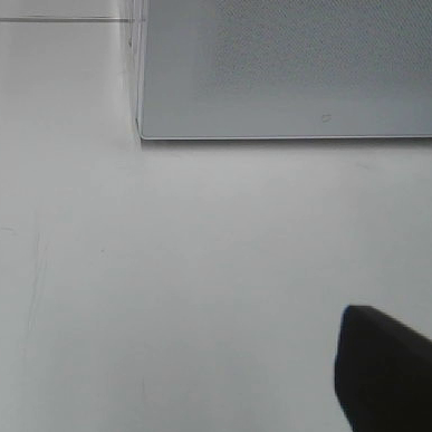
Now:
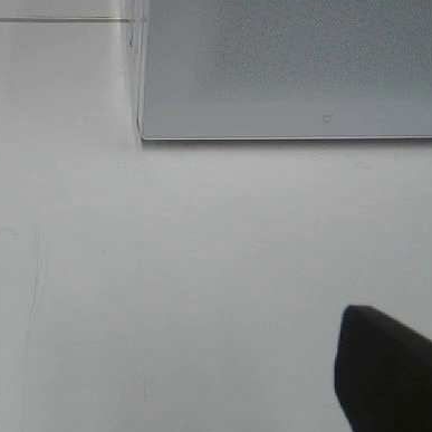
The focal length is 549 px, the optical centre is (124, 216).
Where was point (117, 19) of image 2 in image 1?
[117, 19]
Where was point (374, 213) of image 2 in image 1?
[373, 213]
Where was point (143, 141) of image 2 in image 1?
[142, 141]
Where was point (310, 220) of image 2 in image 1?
[309, 220]
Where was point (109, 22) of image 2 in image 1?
[109, 22]
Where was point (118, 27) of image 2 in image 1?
[118, 27]
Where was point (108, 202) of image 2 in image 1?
[107, 202]
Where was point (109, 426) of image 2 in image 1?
[109, 426]
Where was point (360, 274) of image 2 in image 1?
[358, 273]
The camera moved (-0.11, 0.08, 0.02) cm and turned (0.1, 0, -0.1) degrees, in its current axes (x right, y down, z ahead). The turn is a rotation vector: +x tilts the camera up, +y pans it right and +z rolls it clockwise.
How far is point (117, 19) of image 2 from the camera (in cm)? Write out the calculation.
Match in image 1: (117, 19)
Lens distortion: small
Corrected for the turn = (117, 19) rotated by (-0.1, 0, 0.1) degrees = (117, 20)
Shift in y = 20 - 19 = 1 px, too small to triangulate
Estimated depth ≈ 72.0 cm
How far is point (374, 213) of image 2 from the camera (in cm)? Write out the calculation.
Match in image 1: (373, 213)
Lens distortion: small
Corrected for the turn = (373, 213) rotated by (-0.1, 0, 0.1) degrees = (373, 214)
Shift in x = 373 - 374 = -1 px, too small to triangulate
Estimated depth ≈ 49.2 cm
